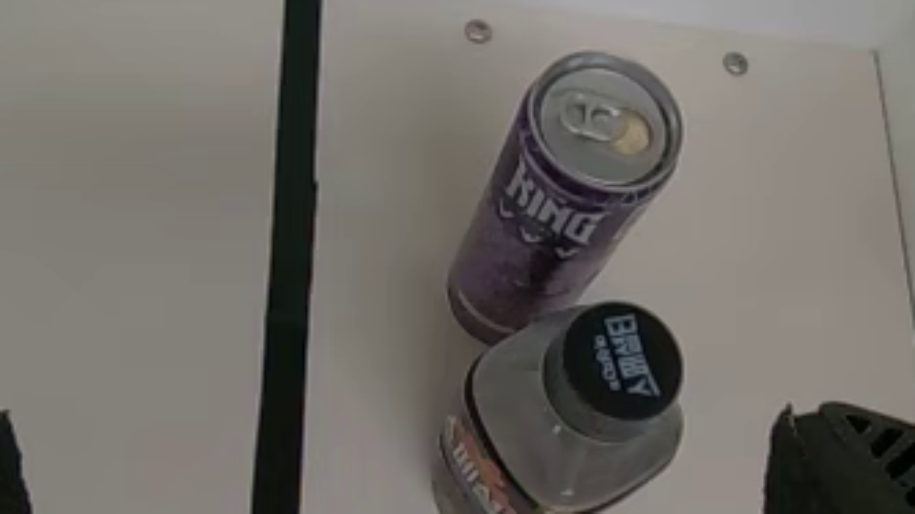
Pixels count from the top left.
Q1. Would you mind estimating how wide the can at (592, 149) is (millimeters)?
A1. Measured across, the can at (592, 149) comes to 53 millimeters.

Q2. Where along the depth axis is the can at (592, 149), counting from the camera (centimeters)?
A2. The can at (592, 149) has a depth from the camera of 36 centimeters.

